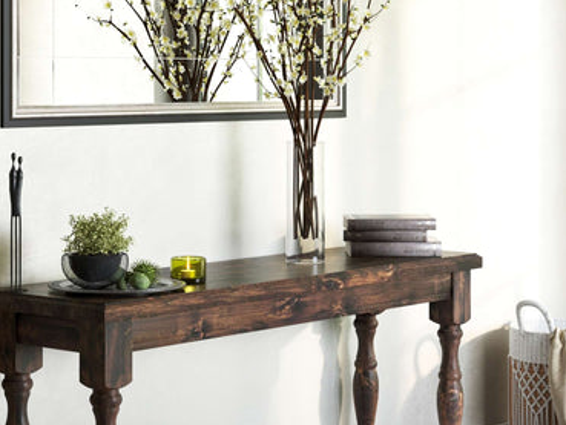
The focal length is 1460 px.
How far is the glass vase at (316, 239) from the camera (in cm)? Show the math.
Opposite edges: (291, 141), (291, 260)
Actual size ≈ 35.4 cm
Size in the image = 260 − 141 = 119 px
Depth = focal length × actual size / size in the image = 1460 × 35.4 / 119 = 434.3 cm
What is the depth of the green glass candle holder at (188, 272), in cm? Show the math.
Opposite edges: (170, 270), (206, 270)
Actual size ≈ 9.3 cm
Size in the image = 206 − 170 = 36 px
Depth = focal length × actual size / size in the image = 1460 × 9.3 / 36 = 377.2 cm
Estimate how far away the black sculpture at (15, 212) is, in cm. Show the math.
Opposite edges: (15, 153), (15, 288)
Actual size ≈ 33.5 cm
Size in the image = 288 − 153 = 135 px
Depth = focal length × actual size / size in the image = 1460 × 33.5 / 135 = 362.3 cm
